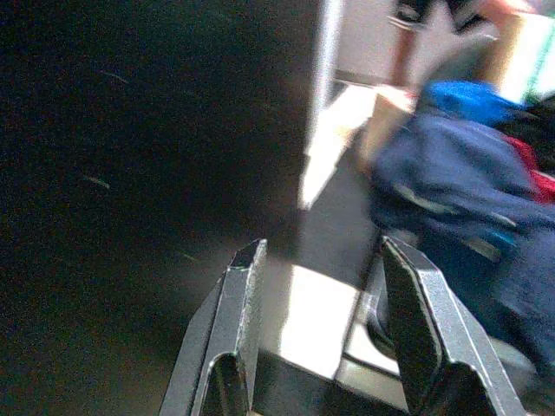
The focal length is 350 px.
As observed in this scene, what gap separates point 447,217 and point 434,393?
28.6cm

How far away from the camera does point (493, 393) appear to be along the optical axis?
0.199 feet

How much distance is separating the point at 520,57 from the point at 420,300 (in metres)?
0.618

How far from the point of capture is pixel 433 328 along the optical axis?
2.82 inches

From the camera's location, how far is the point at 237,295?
0.081 m

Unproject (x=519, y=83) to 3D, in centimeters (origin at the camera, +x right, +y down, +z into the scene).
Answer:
(36.4, -19.0, 54.0)

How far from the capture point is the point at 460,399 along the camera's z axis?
67 millimetres

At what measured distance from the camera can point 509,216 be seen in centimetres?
30.5

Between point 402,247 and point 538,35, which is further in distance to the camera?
point 538,35

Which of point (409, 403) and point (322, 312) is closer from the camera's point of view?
point (409, 403)

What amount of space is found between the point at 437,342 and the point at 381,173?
0.303 metres

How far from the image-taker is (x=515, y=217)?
303 mm

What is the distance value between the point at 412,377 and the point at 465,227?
277 millimetres

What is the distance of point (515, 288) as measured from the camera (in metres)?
0.273

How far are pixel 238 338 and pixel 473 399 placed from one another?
0.146 feet

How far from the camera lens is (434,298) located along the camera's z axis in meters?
0.077

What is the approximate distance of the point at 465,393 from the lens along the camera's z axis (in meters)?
0.066

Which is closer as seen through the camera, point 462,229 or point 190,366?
point 190,366

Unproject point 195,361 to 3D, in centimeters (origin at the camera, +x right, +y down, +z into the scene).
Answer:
(-1.7, 3.0, 6.8)

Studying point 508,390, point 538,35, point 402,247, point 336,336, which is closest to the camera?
point 508,390

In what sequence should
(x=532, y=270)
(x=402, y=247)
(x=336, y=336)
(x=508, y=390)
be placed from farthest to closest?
(x=336, y=336)
(x=532, y=270)
(x=402, y=247)
(x=508, y=390)

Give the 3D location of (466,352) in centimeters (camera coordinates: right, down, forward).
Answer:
(3.5, 2.7, 6.6)
